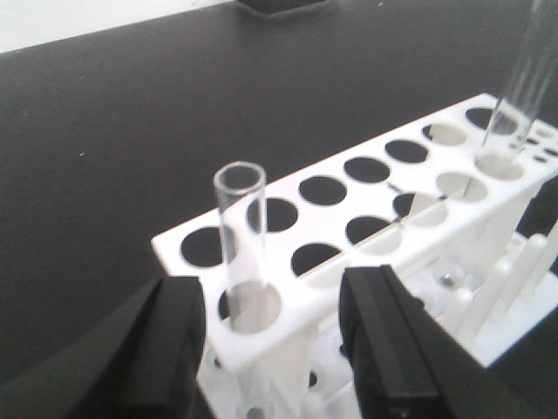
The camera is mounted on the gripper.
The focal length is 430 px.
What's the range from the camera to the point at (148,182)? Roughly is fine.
36 cm
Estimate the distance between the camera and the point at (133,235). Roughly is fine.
32 cm
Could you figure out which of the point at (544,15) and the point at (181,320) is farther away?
The point at (544,15)
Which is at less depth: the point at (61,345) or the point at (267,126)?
The point at (61,345)
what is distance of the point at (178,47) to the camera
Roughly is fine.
57 cm
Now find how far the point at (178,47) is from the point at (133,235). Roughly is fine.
34 cm
